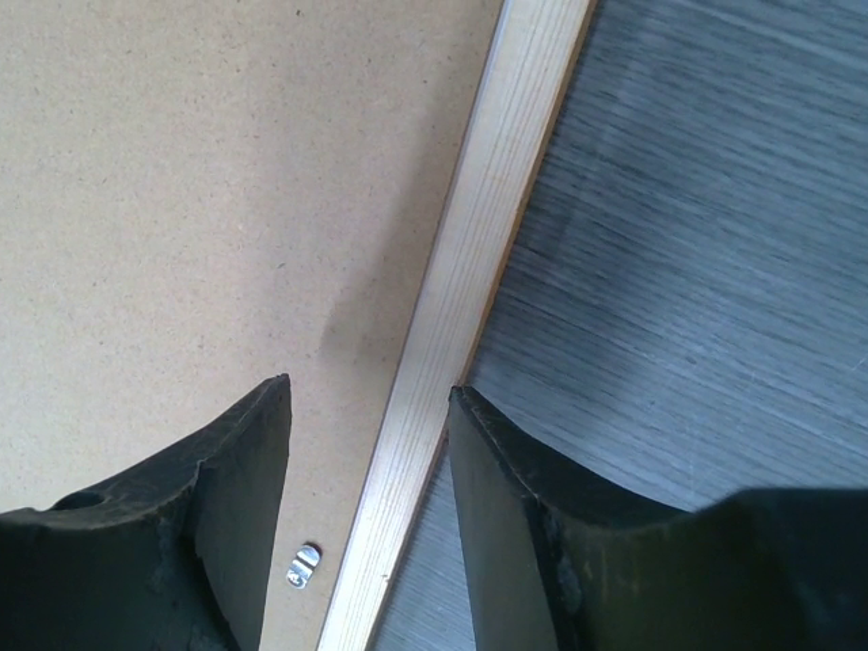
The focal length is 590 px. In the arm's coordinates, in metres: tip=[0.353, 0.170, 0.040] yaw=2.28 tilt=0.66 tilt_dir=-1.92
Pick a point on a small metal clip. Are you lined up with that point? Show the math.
Small metal clip: pixel (307, 559)
Spot straight below the gripper: (391, 366)
Gap right in the image ≈ -0.031 m
Gap up in the image ≈ -0.079 m
Image right, in the arm's axes = (cos(yaw), sin(yaw)) = (cos(2.28), sin(2.28)) = (-0.651, 0.759)
Image up, in the arm's axes = (-sin(yaw), cos(yaw)) = (-0.759, -0.651)
Move = gap right * image right + gap up * image up = -0.031 * (-0.651, 0.759) + (-0.079) * (-0.759, -0.651) = (0.080, 0.028) m
Target = tip + move = (0.353, 0.170) + (0.080, 0.028) = (0.433, 0.198) m
Length of the move = sqrt(0.080^2 + 0.028^2) = 0.085 m
Lined up (within 0.02 m)? 0.085 >= 0.02, so no
